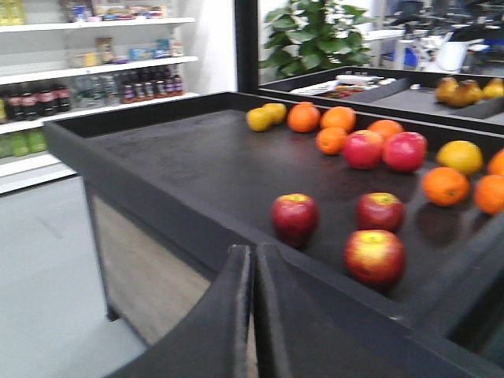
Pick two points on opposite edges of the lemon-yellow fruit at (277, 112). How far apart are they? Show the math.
Physical size ≈ 7.2 cm
Endpoints: (272, 103), (283, 121)
Apparent size = √((283 − 272)² + (121 − 103)²) = 21 px
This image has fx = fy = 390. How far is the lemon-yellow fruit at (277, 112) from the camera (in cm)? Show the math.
Distance = focal length × physical size ÷ apparent size = 390 × 7.2 ÷ 21 = 133.7 cm
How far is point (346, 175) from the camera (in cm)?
89.9
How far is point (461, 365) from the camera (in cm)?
32.5
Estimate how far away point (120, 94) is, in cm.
307.8
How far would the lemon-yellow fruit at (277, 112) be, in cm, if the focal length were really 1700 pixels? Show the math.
Distance = focal length × physical size ÷ apparent size = 1700 × 7.2 ÷ 21 = 582.9 cm
